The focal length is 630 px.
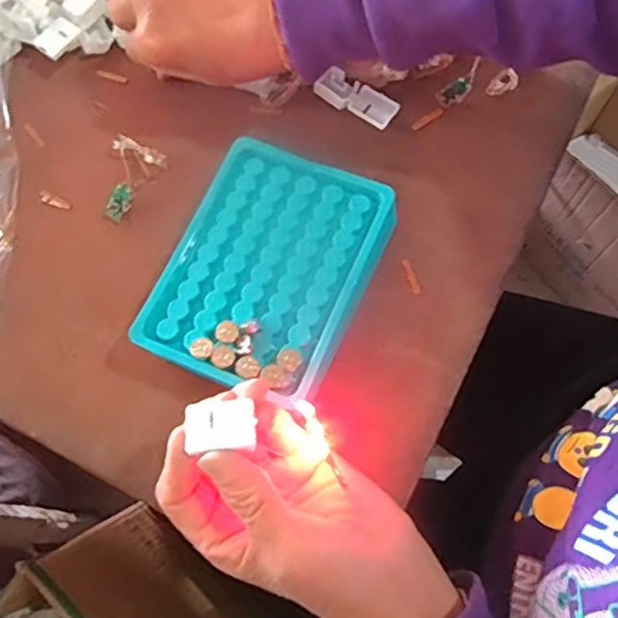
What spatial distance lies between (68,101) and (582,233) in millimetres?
776

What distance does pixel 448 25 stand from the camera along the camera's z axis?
0.297 meters

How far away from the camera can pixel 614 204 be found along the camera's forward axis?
853mm

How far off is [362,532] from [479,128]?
0.828 feet

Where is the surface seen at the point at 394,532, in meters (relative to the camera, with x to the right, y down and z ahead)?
(0.039, 0.101, 0.288)

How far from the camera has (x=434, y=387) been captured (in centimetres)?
34.0

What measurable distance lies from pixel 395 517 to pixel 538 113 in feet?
0.860

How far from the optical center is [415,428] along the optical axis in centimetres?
33.1

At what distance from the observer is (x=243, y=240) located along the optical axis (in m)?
0.340

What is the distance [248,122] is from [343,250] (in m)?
0.126

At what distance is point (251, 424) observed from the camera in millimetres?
249

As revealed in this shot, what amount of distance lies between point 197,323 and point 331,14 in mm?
168

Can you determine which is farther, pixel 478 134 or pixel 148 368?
pixel 478 134

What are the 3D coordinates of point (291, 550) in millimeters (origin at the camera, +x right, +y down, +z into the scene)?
(-7, 97, 254)

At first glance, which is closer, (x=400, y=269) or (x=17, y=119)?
(x=400, y=269)

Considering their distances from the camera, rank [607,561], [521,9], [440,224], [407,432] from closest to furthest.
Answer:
[607,561] < [521,9] < [407,432] < [440,224]

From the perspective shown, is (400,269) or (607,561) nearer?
(607,561)

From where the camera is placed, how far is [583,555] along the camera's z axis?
0.853 ft

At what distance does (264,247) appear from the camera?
33.8 centimetres

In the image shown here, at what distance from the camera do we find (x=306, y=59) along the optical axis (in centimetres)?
32.7

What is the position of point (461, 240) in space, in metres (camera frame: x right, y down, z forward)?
(0.088, -0.039, 0.366)

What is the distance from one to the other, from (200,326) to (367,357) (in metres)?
0.091

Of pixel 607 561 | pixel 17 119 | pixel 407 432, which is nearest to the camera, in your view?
pixel 607 561
